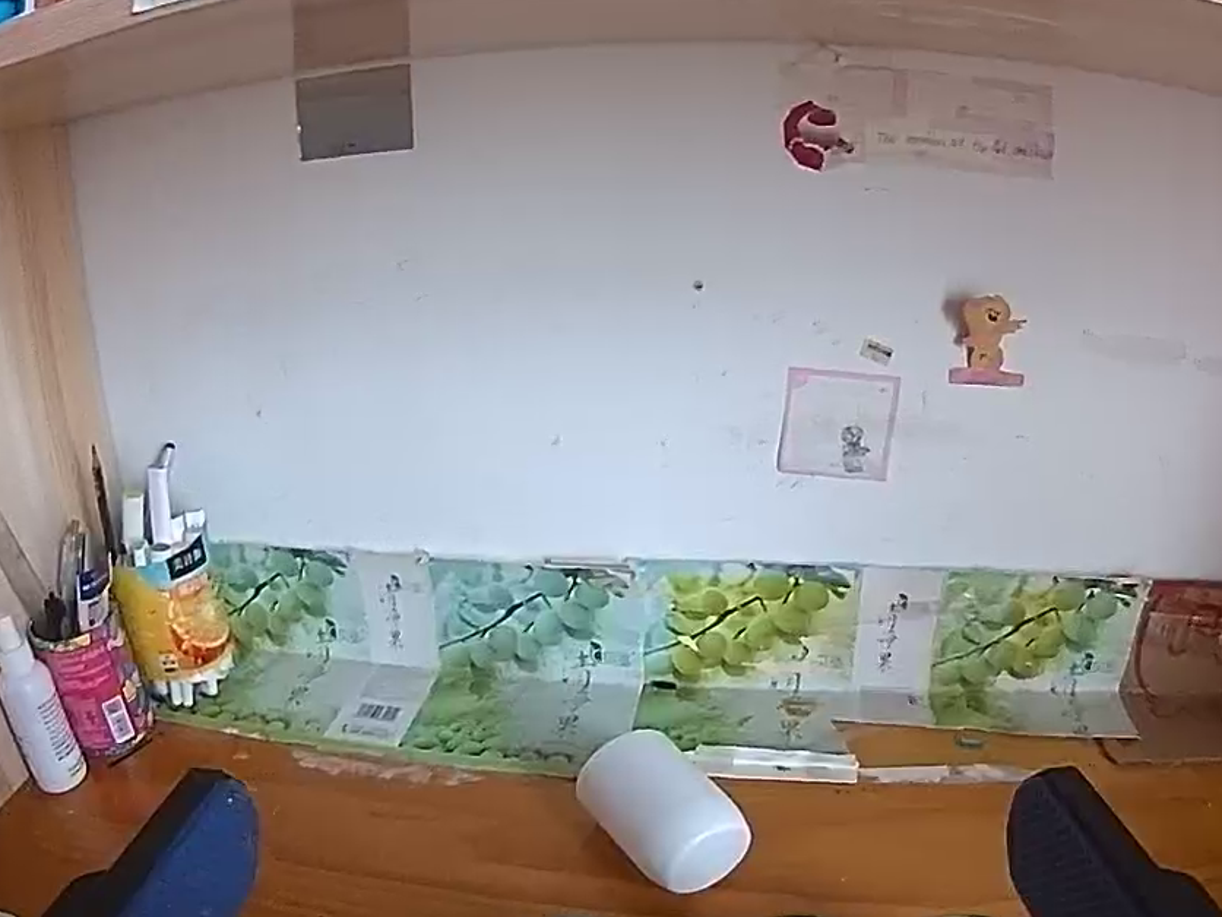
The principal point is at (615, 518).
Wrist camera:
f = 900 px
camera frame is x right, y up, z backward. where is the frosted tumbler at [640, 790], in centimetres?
(1.0, -15.0, -47.7)
